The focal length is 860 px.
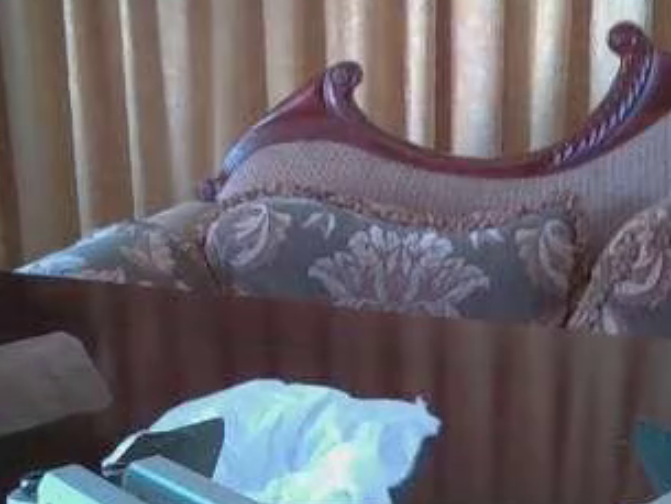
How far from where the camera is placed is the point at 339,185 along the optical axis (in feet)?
5.492

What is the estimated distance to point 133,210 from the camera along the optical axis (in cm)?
263.4

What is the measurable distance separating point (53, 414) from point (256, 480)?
13.2 centimetres

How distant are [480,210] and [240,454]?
130.9 cm

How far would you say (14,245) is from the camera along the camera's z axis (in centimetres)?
284.2

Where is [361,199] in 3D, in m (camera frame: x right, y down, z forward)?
(0.052, -0.100, 1.627)

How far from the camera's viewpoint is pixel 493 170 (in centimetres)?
168.1

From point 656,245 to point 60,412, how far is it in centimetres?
112.8

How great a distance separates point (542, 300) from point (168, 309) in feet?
3.263

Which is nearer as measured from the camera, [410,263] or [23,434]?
[23,434]

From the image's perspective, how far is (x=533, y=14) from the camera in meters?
2.106

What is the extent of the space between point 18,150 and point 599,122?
1.862 m

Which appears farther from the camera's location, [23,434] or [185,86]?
[185,86]

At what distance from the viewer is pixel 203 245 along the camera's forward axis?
65.12 inches

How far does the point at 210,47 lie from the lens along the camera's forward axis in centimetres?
246.2

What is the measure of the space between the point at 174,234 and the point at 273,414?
134.9 cm

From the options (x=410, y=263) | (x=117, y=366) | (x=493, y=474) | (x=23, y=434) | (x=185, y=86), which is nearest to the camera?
(x=493, y=474)

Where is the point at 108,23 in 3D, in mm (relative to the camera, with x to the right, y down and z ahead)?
(-656, -668, 2536)

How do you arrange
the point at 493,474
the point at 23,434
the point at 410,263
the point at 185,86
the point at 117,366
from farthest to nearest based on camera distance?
1. the point at 185,86
2. the point at 410,263
3. the point at 117,366
4. the point at 23,434
5. the point at 493,474

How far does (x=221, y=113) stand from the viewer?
2.517m

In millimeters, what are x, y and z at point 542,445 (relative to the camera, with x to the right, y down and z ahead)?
(90, 84, 370)

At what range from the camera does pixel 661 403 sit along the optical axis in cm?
40.4

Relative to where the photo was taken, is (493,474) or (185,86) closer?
(493,474)
